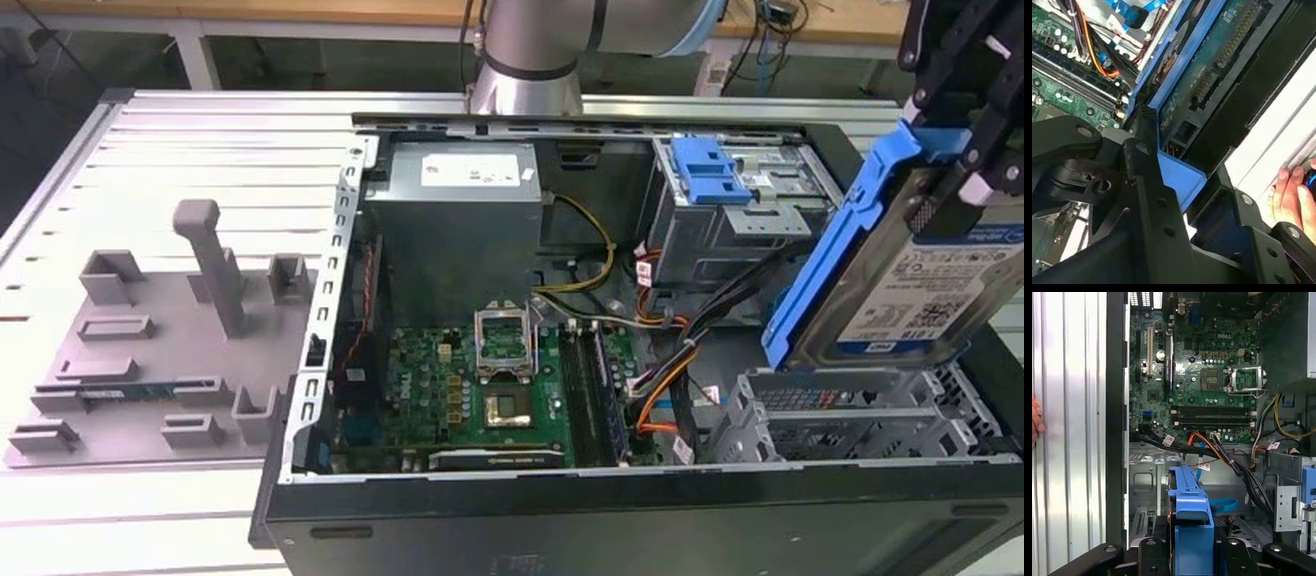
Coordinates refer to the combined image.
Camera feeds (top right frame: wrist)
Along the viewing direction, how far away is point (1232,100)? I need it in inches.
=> Approx. 5 inches.
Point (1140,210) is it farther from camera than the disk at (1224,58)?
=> No.
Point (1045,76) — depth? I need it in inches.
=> Approx. 17 inches.
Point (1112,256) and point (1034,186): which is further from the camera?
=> Point (1034,186).
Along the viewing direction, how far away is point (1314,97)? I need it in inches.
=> Approx. 18 inches.
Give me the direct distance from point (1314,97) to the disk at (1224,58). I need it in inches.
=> Approx. 15 inches.
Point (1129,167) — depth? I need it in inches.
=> Approx. 4 inches.
